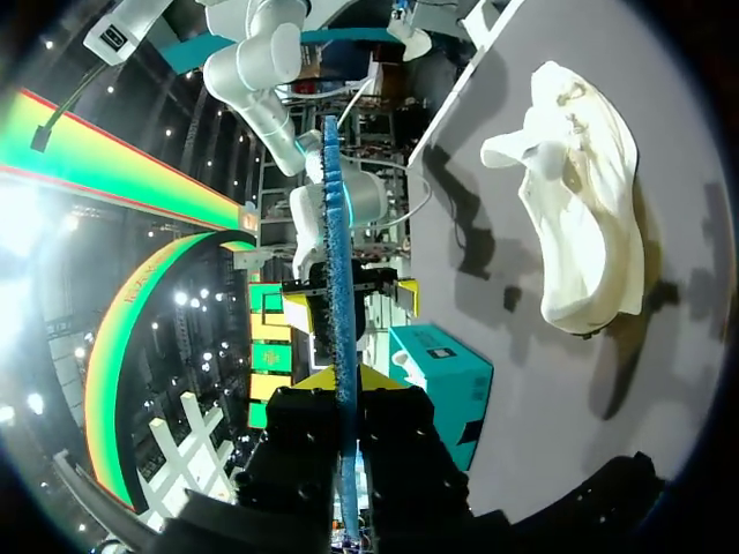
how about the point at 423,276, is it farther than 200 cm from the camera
no
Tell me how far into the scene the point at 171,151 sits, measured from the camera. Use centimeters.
322.1 cm
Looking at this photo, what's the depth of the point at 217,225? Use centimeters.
445.4 cm
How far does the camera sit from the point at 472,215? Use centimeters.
47.2 cm
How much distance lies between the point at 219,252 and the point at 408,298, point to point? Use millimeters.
6374 mm
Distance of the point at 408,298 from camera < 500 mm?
yes
